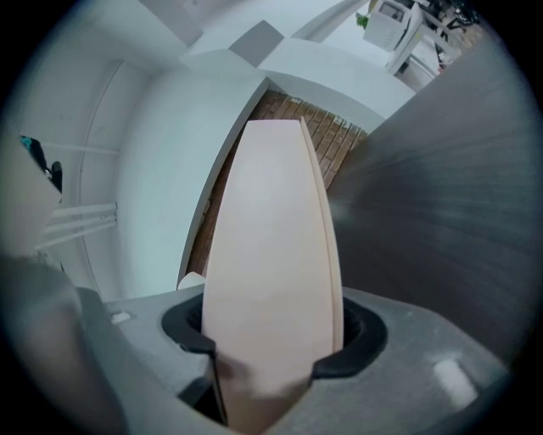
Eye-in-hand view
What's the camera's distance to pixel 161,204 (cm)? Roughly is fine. 86 centimeters
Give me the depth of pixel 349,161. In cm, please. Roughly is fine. 57 centimeters
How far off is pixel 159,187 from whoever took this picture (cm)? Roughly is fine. 84 centimeters
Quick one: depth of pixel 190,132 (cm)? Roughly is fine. 72 centimeters
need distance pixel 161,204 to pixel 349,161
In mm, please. 1347 millimeters
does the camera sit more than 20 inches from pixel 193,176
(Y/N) Y
